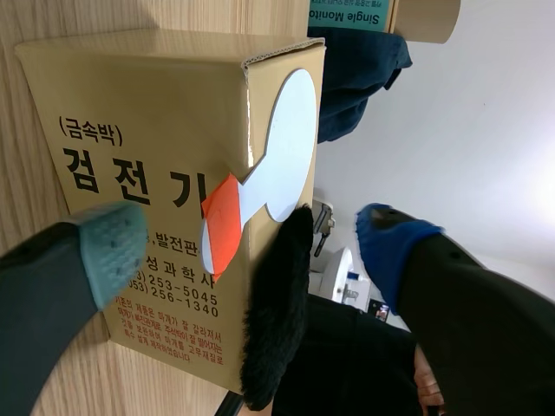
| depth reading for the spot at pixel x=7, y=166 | 14.0 cm. |
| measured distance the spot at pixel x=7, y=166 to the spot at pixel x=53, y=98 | 3.6 cm. |
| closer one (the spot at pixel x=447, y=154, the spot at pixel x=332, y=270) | The spot at pixel x=447, y=154. |
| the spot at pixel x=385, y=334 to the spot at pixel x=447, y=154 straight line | 88.7 cm. |
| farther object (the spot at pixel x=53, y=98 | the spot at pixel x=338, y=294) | The spot at pixel x=338, y=294. |
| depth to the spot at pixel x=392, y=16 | 52.7 cm. |
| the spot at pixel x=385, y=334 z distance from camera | 94.2 cm. |
